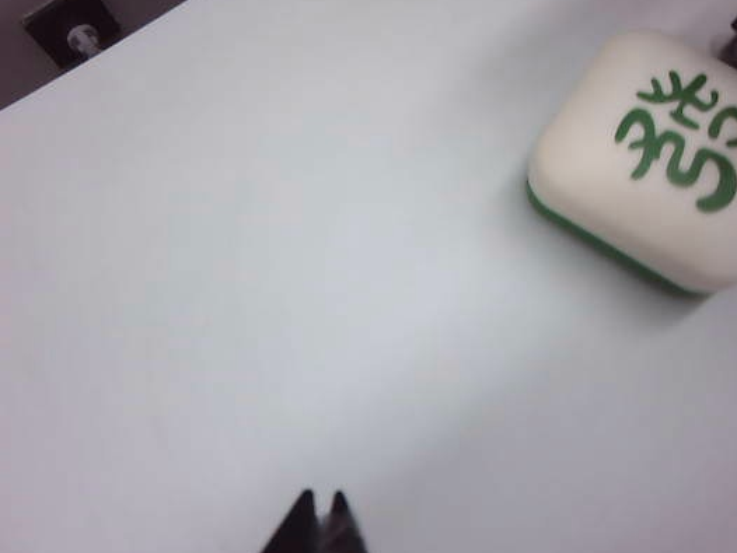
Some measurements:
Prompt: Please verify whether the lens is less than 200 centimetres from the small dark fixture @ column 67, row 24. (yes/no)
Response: yes

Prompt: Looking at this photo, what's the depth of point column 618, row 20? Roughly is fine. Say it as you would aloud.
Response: thirty-three centimetres

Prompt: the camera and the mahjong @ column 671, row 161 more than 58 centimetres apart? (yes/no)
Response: no

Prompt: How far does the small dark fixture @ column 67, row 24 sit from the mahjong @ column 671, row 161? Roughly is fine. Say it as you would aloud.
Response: seventy-two centimetres

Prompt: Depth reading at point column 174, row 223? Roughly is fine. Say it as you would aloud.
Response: thirty-two centimetres

